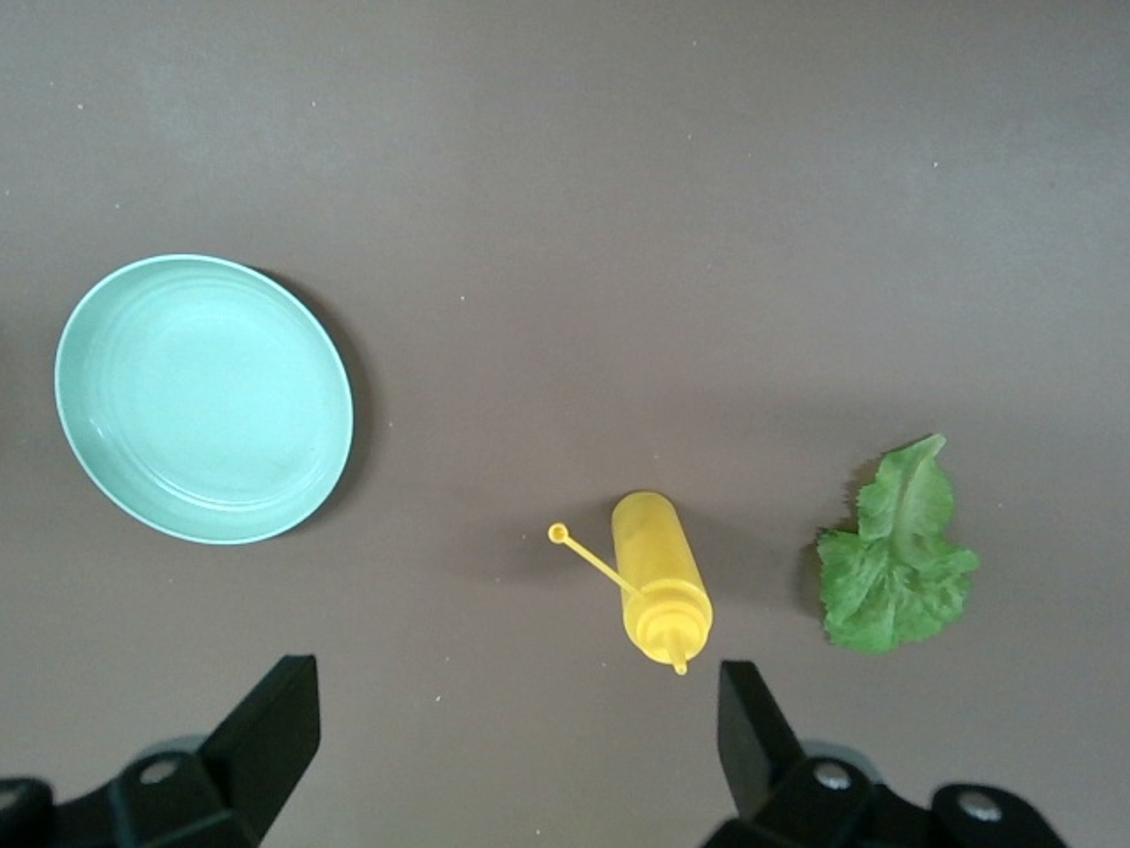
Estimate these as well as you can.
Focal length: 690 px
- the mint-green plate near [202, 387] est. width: 20 centimetres
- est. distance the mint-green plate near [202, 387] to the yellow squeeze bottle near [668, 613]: 35 centimetres
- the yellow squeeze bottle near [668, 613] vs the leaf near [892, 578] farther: the leaf
